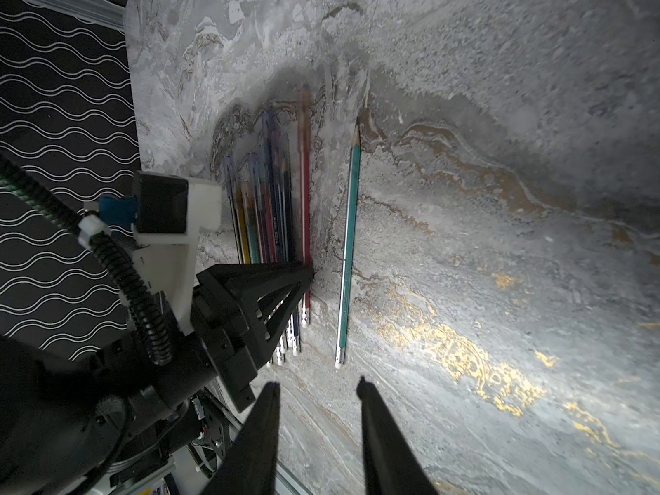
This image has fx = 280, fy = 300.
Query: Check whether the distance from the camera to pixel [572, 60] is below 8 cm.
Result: No
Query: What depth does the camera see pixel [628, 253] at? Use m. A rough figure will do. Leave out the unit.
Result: 0.12
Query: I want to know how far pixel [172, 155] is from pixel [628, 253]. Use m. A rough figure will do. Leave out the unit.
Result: 0.55
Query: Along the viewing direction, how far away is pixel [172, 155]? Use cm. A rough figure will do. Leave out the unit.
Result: 47
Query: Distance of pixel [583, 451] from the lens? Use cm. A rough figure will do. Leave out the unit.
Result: 14
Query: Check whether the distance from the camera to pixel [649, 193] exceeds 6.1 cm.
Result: Yes
